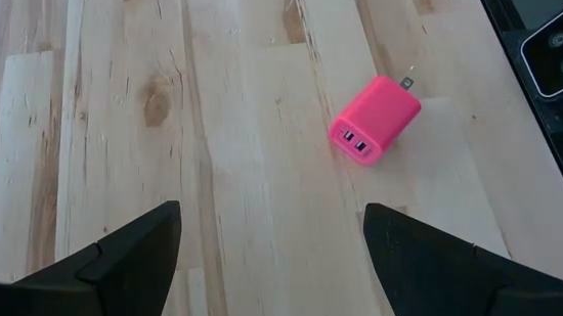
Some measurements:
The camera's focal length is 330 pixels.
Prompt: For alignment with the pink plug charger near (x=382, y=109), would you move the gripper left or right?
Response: Right.

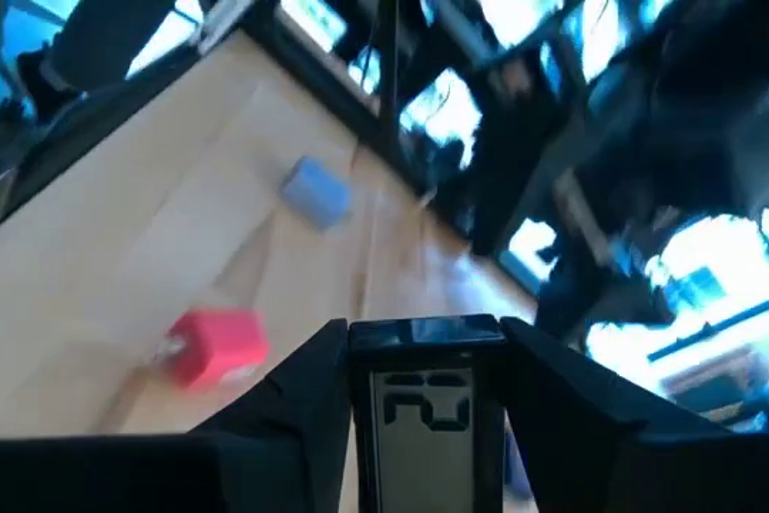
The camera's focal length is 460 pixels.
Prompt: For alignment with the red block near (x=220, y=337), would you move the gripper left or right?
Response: Left.

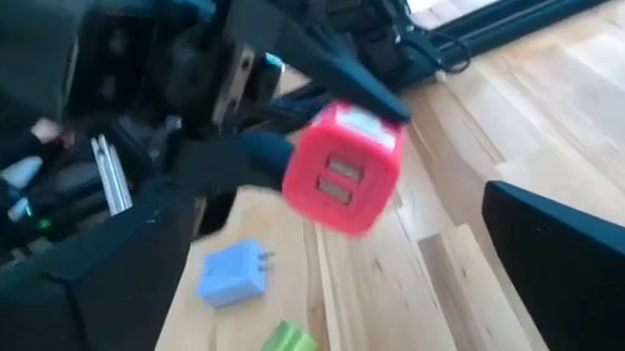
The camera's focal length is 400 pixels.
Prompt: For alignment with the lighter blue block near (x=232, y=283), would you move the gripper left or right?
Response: Left.

